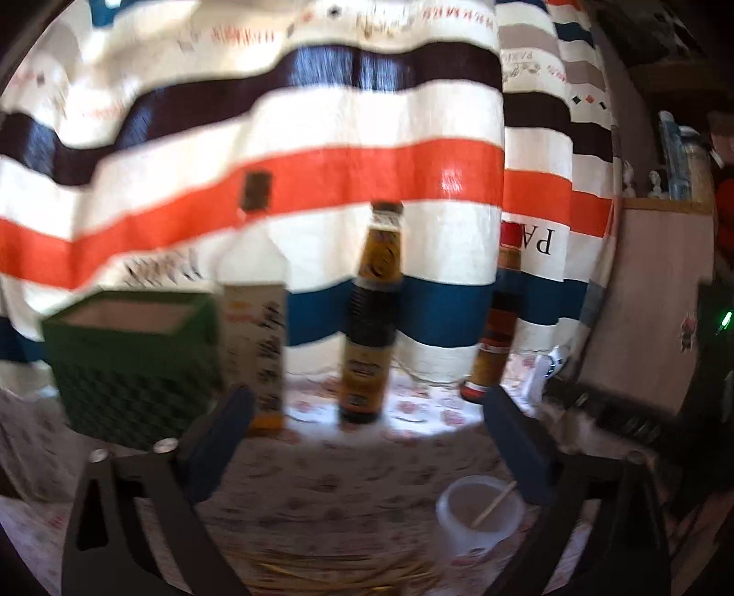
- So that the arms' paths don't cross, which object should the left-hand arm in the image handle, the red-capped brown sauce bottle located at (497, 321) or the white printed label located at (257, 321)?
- the white printed label
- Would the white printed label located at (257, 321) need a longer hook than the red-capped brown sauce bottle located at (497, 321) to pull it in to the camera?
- no
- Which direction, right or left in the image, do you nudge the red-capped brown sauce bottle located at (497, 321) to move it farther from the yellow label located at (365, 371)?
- right
